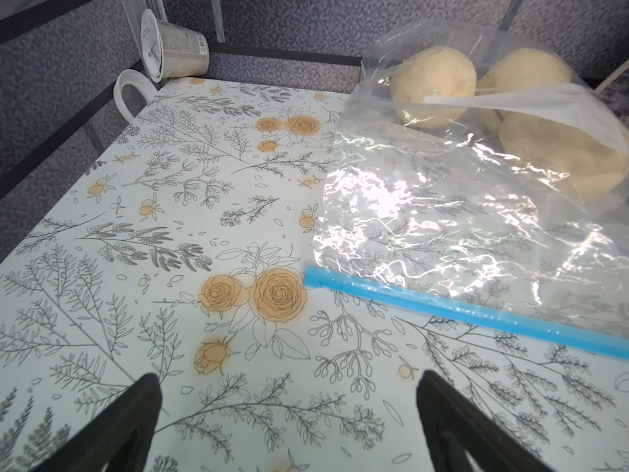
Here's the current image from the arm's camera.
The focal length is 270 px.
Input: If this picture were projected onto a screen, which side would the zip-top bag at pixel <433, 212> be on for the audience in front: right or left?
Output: right
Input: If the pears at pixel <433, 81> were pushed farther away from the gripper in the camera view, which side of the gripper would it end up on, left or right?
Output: right
